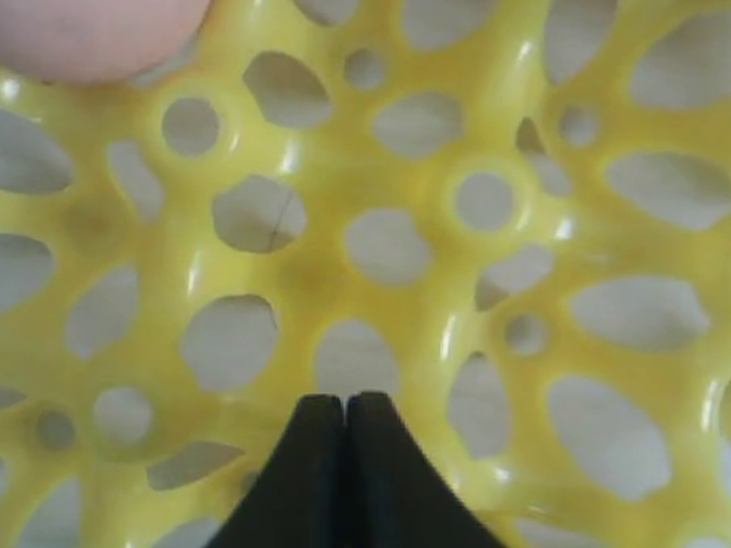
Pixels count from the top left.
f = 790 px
Depth of the point at (x=39, y=331) from the viewer?
[1] 142 mm
[2] 78 mm
[1] 142 mm
How much deeper does the point at (x=298, y=333) sit in the image than the point at (x=330, y=156)?
[1] 24 mm
[2] 45 mm
[3] 86 mm
[4] 163 mm
[1] 24 mm
Depth of the point at (x=367, y=489) from the viewer?
[1] 164 mm
[2] 535 mm
[3] 90 mm
[4] 296 mm
[3] 90 mm
Could you estimate how far the point at (x=583, y=53) is from the camera?
[1] 272 mm
[2] 811 mm
[3] 470 mm
[4] 157 mm
[4] 157 mm
